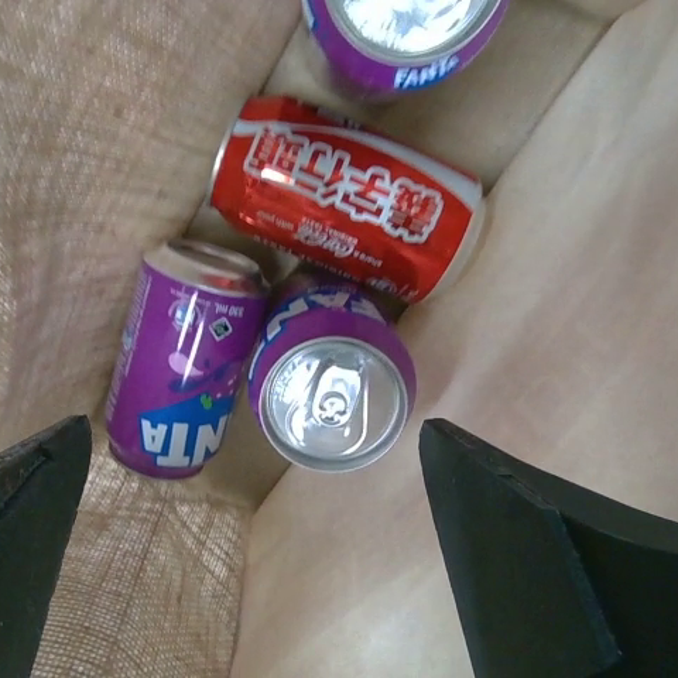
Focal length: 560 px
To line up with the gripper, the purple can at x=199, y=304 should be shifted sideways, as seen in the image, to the right.
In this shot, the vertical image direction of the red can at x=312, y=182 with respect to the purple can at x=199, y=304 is up.
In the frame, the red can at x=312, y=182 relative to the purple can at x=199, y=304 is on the right.
